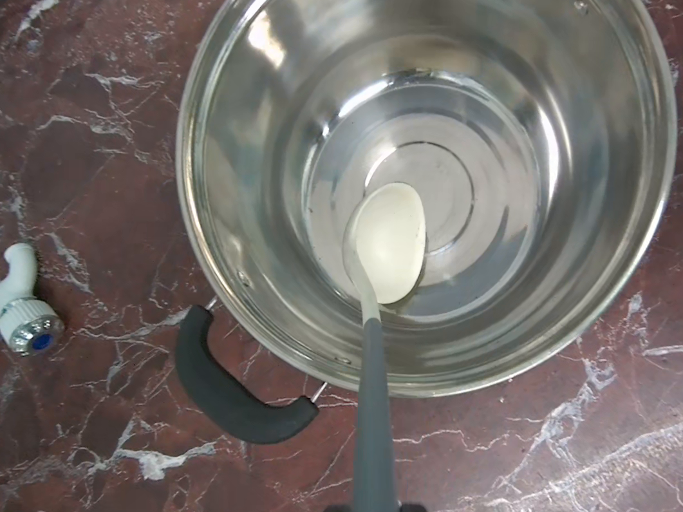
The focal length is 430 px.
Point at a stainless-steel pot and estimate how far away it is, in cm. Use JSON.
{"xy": [625, 92], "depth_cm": 23.1}
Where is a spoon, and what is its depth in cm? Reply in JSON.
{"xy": [387, 246], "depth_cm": 29.6}
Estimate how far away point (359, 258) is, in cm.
28.6
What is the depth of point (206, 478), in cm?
34.2
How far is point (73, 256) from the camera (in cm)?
38.3
